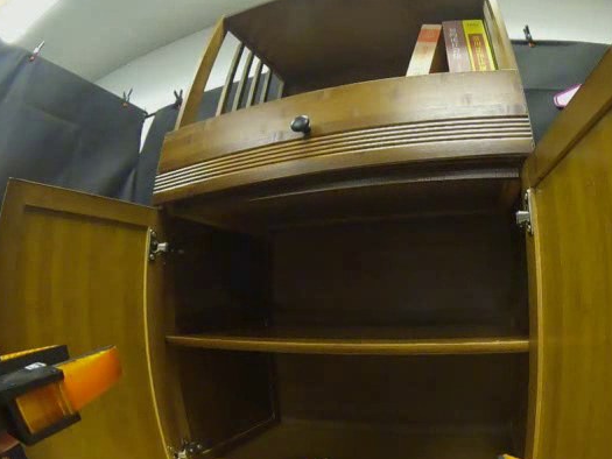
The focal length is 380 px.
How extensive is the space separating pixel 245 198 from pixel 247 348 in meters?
0.26

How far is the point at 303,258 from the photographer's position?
91.7 centimetres

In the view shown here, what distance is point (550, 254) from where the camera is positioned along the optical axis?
308 mm

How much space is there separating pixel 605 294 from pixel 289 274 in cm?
77.9

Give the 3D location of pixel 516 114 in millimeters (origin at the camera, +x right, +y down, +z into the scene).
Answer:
(248, -175, 393)

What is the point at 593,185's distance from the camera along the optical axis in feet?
0.67

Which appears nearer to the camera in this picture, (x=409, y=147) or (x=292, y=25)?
(x=409, y=147)

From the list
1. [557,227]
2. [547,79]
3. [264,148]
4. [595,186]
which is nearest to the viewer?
[595,186]

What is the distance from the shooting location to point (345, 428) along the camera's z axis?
0.78 m

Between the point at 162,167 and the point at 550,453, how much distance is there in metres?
0.73

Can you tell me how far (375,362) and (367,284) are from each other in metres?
0.21

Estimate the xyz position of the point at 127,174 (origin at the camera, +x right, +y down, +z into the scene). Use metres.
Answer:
(-0.698, -0.262, 1.318)

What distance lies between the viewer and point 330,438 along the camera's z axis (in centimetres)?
71.9

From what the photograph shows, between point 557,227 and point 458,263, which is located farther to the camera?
point 458,263

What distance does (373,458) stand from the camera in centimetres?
59.9

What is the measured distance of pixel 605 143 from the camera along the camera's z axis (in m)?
0.18

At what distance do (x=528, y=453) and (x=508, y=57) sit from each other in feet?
2.08

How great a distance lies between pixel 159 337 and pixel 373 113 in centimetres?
51.7

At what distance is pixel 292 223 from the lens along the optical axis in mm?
846

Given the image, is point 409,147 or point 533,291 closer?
point 533,291

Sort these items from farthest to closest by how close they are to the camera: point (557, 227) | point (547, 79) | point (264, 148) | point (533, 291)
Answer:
point (547, 79) > point (264, 148) > point (533, 291) > point (557, 227)

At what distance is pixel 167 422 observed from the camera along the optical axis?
548 millimetres

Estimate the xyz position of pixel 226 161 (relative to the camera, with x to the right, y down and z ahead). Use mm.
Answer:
(-126, -121, 566)
